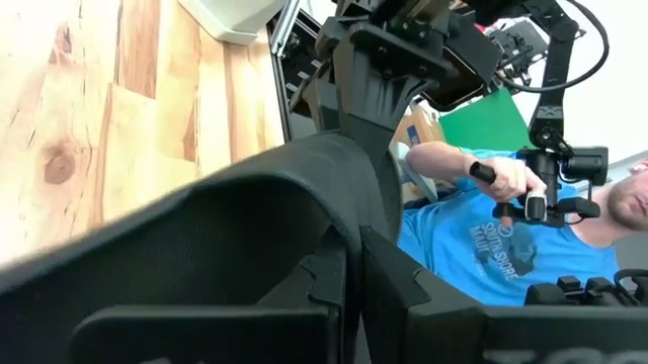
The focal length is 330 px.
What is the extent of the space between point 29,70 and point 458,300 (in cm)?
35.5

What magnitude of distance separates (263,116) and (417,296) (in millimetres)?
438

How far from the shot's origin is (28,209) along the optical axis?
0.745ft

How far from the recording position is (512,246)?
0.872m

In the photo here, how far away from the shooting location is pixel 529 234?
86.5cm

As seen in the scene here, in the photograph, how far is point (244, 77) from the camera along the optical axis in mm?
476

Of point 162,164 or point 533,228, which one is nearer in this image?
point 162,164

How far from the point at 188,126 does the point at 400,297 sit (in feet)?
1.158

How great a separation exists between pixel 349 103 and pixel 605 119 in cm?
264.4

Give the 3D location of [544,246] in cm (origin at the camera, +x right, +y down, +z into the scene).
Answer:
(56.9, 16.0, 84.8)

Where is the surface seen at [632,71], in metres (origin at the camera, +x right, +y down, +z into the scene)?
(1.896, -0.705, 2.012)

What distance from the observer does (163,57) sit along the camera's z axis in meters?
0.377

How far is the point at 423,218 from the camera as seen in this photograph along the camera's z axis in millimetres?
997

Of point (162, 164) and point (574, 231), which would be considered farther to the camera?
point (574, 231)

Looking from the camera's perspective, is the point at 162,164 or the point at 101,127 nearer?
the point at 101,127

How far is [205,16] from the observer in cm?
44.2

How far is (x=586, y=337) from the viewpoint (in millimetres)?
37

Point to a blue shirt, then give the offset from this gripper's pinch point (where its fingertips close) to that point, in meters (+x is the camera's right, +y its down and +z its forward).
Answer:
(486, 233), offset (0.432, 0.114, 0.791)
